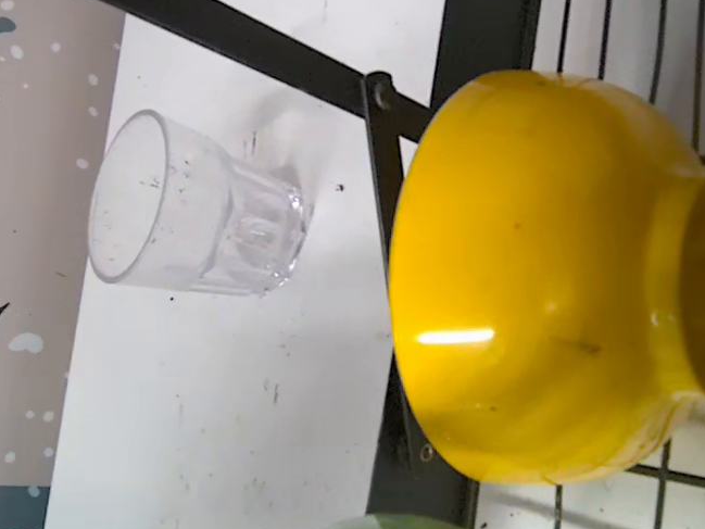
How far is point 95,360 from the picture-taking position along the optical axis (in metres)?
0.581

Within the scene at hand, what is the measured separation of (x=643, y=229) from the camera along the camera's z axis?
0.159 m

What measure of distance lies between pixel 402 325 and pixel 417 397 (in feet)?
0.057

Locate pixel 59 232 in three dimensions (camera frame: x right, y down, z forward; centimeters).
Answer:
(-26.6, -2.8, 68.8)

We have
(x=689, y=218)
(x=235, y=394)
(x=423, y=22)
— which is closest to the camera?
(x=689, y=218)

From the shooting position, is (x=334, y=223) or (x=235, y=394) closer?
(x=334, y=223)

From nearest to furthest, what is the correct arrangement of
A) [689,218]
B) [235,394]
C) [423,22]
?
[689,218] → [423,22] → [235,394]

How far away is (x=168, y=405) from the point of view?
48.1 cm

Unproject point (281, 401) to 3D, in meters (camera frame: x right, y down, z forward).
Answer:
(-0.036, 0.068, 0.395)

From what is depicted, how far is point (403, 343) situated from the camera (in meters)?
0.177

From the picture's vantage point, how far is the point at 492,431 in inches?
6.82

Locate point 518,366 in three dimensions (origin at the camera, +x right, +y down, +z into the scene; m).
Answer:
(0.038, 0.021, 0.162)

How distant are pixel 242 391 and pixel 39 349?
32.6cm

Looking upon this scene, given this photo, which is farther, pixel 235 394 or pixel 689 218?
pixel 235 394

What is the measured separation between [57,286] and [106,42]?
230 mm

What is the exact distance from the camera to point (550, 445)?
17.2 cm

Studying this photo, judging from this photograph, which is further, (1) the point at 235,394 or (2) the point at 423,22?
(1) the point at 235,394

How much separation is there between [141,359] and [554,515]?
34.4 centimetres

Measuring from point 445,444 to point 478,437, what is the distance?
0.41 inches

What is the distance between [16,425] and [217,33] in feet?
1.851

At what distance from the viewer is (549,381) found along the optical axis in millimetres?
162

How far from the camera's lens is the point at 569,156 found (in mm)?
164

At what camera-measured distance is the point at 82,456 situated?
56.3cm
